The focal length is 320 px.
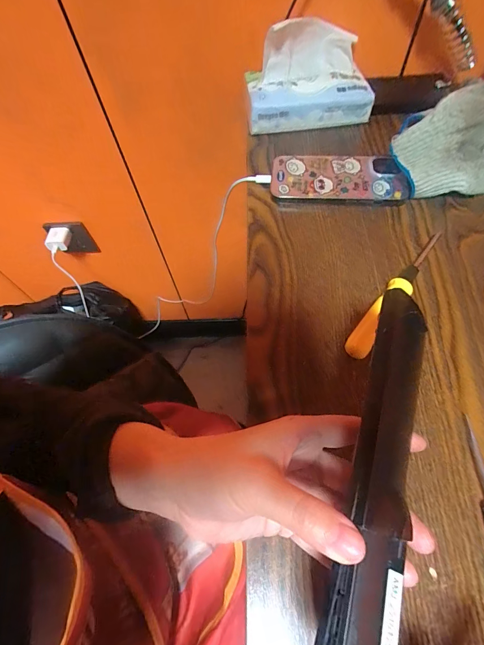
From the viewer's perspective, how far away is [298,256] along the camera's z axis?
0.311 metres

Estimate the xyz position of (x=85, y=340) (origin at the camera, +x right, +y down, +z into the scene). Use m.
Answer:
(-0.257, 0.030, 0.520)

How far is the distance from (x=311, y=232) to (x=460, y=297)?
146 millimetres

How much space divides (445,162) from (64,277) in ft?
2.519

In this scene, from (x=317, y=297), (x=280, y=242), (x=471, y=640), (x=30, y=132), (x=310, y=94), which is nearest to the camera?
(x=471, y=640)

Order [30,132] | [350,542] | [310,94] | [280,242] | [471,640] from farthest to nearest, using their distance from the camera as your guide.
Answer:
[30,132]
[310,94]
[280,242]
[471,640]
[350,542]

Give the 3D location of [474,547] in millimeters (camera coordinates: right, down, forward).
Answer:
(143, 139, 192)

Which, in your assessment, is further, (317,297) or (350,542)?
(317,297)

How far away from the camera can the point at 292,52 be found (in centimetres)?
35.7

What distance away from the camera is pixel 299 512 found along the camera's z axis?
13.3 centimetres

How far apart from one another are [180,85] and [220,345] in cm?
73.1

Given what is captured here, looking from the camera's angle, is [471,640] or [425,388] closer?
[471,640]

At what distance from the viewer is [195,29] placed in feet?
1.091

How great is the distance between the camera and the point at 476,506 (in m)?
0.202

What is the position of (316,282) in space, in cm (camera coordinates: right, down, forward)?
(7.0, -3.7, 29.5)

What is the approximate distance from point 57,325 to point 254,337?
0.378 m

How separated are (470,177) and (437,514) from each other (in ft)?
0.979

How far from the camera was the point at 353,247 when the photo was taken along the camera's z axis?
12.20 inches

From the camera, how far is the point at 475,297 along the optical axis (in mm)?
274

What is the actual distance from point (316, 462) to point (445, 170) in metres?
0.301

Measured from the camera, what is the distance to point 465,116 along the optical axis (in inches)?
11.38

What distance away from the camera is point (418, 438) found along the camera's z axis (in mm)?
181

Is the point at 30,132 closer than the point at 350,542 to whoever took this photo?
No
